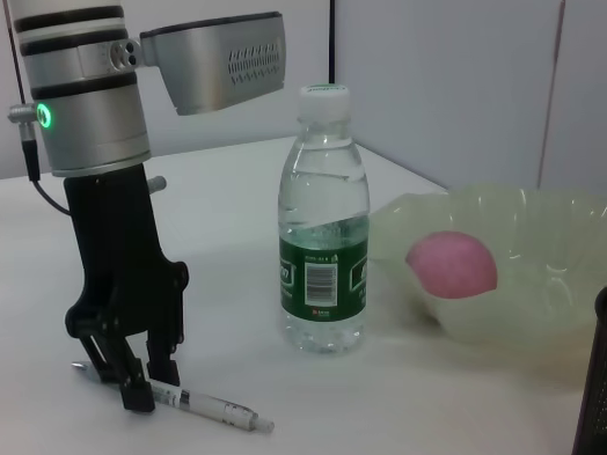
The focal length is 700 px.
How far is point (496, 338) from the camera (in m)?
0.48
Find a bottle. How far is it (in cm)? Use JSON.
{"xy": [322, 232], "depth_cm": 44.6}
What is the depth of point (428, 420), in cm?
42.3
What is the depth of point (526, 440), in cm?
40.5
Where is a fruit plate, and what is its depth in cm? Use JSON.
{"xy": [549, 243], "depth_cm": 57.9}
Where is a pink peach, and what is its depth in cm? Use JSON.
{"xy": [453, 263], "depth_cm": 49.4}
